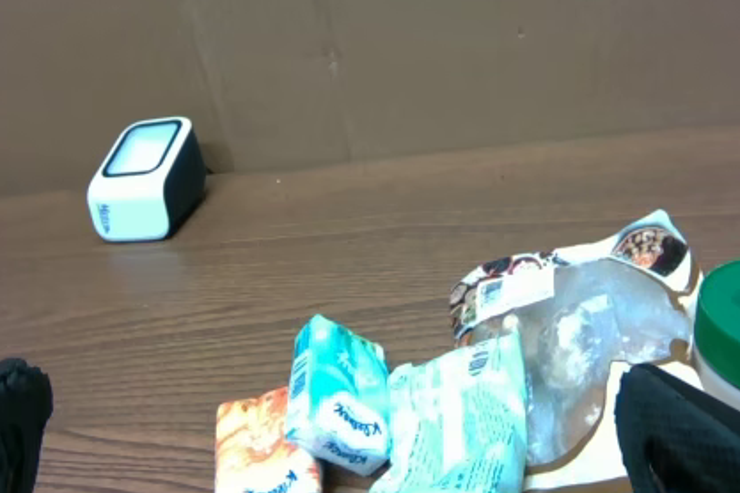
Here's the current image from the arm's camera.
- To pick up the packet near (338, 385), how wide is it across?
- 5.2cm
